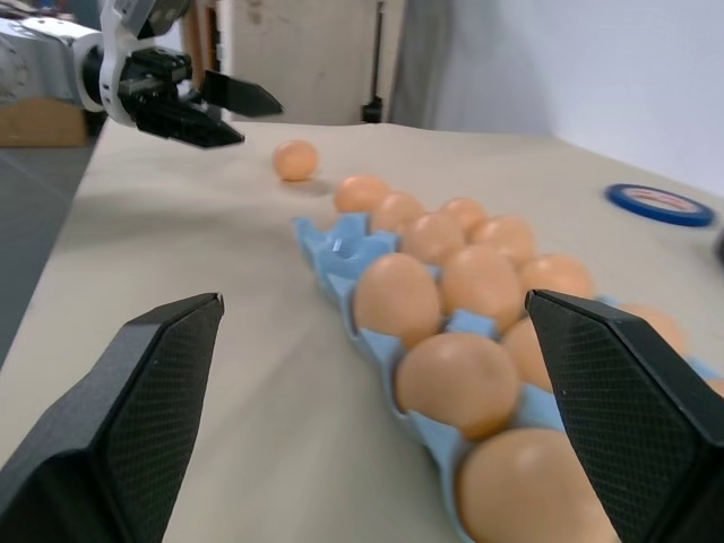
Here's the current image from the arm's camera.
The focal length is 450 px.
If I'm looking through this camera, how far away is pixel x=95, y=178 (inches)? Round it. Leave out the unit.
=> 16
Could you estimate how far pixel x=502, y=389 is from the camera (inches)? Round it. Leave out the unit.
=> 6
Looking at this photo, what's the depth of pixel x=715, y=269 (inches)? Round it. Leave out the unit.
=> 15
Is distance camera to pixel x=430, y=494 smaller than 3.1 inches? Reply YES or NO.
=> NO
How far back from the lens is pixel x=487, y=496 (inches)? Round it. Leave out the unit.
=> 5
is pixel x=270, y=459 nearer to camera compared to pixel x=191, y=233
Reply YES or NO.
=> YES
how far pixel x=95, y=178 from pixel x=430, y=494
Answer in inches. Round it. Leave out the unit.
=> 16
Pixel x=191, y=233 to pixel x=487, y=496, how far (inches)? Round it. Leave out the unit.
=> 11
